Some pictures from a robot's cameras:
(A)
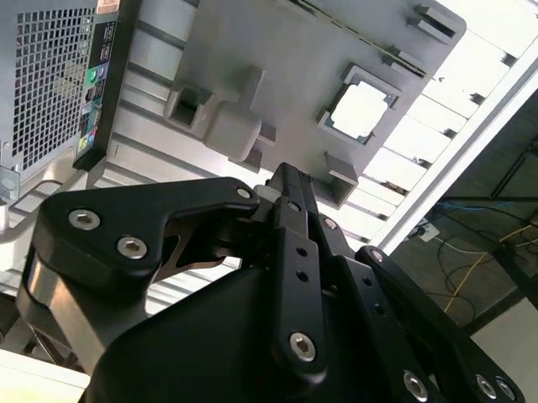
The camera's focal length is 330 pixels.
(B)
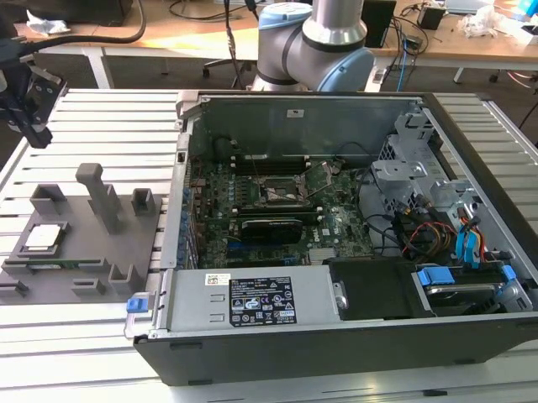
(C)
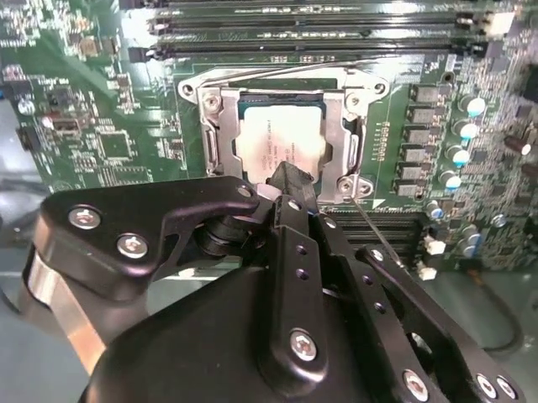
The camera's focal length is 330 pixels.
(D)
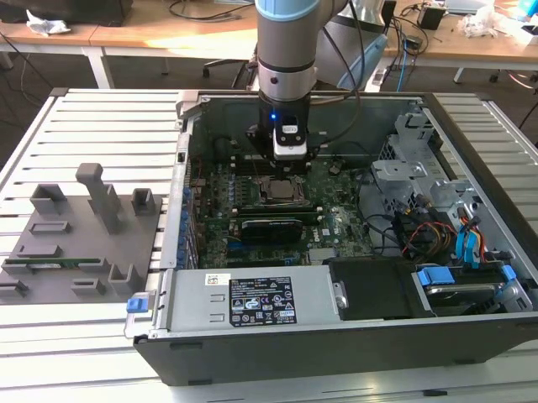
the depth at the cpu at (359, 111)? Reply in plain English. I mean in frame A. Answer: Close to 315 mm.
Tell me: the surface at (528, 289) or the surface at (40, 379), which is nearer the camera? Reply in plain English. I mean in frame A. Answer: Should be the surface at (40, 379).
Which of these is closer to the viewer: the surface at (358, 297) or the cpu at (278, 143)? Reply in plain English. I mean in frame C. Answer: The surface at (358, 297) is the nearer one.
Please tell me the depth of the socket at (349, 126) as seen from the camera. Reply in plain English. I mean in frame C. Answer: Maybe 170 mm.
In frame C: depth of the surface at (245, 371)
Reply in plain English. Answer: Around 60 mm.
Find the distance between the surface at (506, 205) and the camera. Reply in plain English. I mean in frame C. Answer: Estimated at 194 mm.
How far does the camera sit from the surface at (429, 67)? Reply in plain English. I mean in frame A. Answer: I'd estimate 305 mm.
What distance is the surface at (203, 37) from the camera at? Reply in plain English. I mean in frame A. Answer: Roughly 302 mm.
